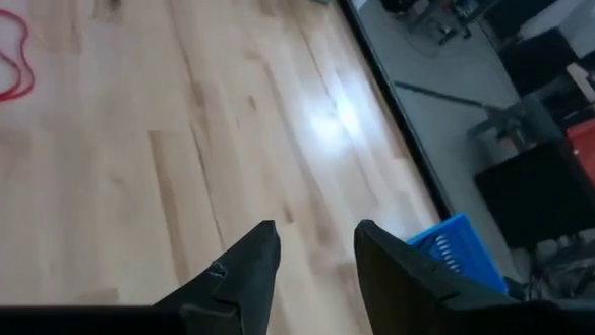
Q1. How much approach distance remains between the fingertips and the blue basket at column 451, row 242? Answer in a sentence.
A1. To be level with the blue basket, the gripper must still advance 29.9 cm.

Q2. Is the blue basket further left than the gripper is? Answer yes or no.
A2. No.

Q3. Point the gripper at the blue basket: going by the camera picture, up or down? Answer in a sentence.
A3. Judging by the wrist camera, the tool tip reaches alignment with the blue basket by moving down.

